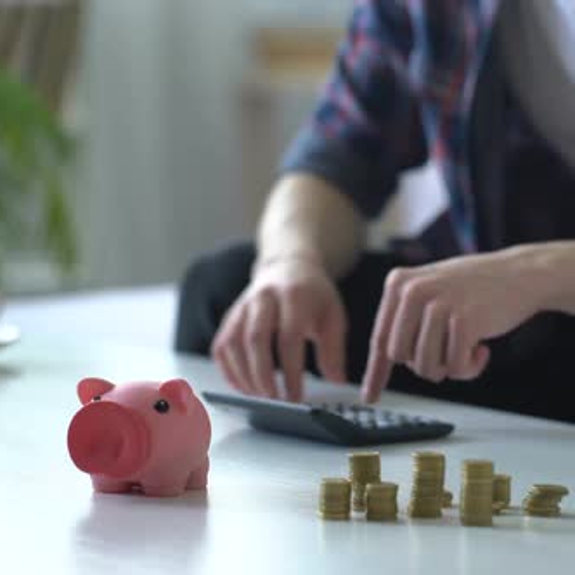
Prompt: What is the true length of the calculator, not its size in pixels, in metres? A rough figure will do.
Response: roughly 0.2 m

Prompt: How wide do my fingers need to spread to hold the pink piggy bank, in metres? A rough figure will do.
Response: roughly 0.1 m

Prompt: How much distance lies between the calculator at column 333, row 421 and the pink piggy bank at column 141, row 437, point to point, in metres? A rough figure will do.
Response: roughly 0.2 m

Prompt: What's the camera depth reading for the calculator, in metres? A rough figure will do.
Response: roughly 1.8 m

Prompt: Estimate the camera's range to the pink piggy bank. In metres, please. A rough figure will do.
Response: roughly 1.6 m

